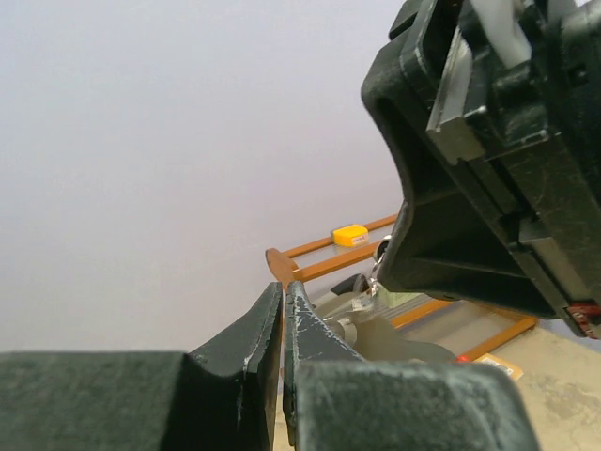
From where this photo was taken, how far away is the point at column 441, row 18, in cm? Answer: 7.7cm
For this image, determine the depth of the point at column 447, row 87. (in cm) Answer: 6.7cm
Estimate, in the real 3D scene, the distance from the point at column 532, row 199 to the point at column 441, row 18. (in cm) Answer: 4.3cm
Can you tell me whether the point at column 532, row 199 or the point at column 273, row 218 is closer to the camera? Answer: The point at column 532, row 199
